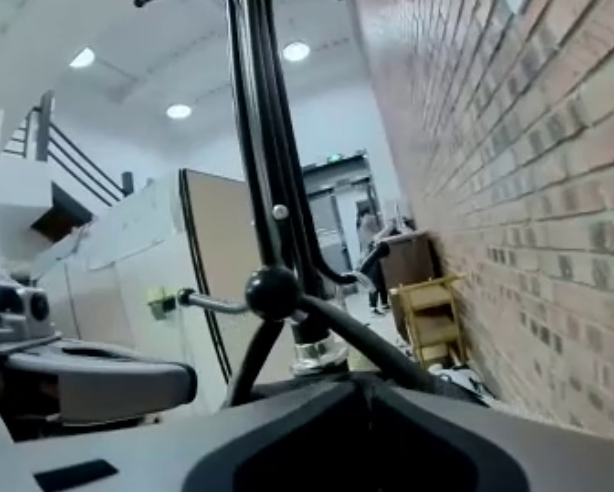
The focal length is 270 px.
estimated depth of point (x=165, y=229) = 5.4 ft.
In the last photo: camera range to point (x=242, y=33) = 0.8 ft.
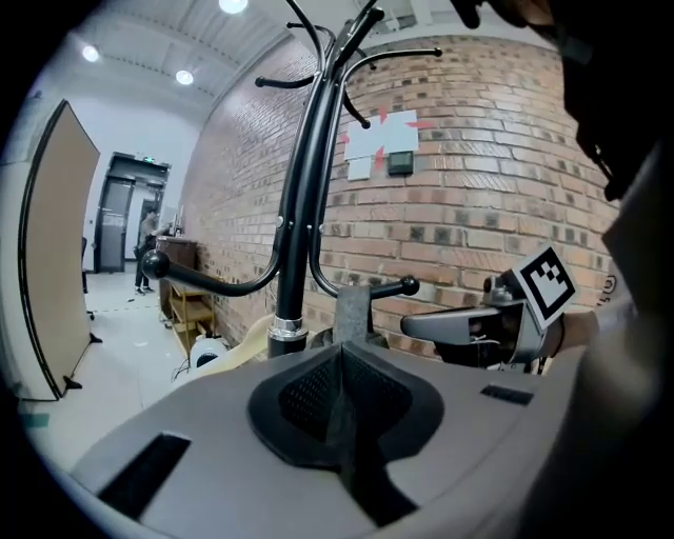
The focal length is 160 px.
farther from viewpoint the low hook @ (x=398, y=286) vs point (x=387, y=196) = Point (x=387, y=196).
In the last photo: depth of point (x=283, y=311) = 0.6 ft.
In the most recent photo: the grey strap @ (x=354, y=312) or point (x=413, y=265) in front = The grey strap @ (x=354, y=312).
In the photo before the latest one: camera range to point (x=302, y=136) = 15.8 ft.
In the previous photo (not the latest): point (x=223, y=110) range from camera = 17.1 ft.
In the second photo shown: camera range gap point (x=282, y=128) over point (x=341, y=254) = 0.6 ft.
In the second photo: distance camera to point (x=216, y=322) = 3.7 ft.
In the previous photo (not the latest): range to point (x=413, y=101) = 4.4 ft.
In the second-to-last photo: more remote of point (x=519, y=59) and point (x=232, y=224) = Point (x=232, y=224).
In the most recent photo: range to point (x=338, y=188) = 1.9 ft.
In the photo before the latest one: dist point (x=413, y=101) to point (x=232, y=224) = 4.5 ft.
